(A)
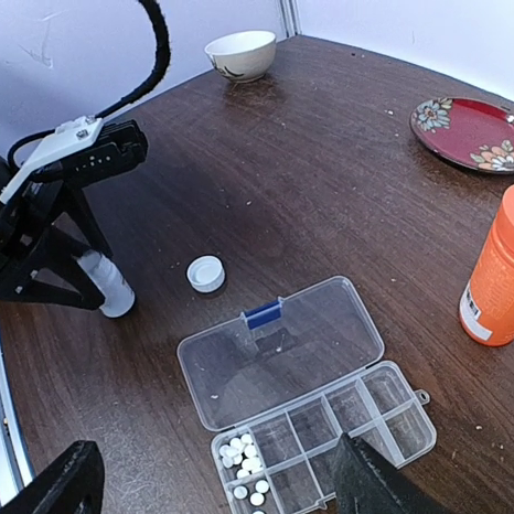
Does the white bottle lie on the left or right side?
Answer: left
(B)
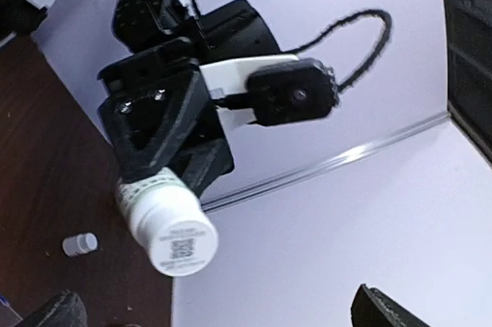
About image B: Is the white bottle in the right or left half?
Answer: left
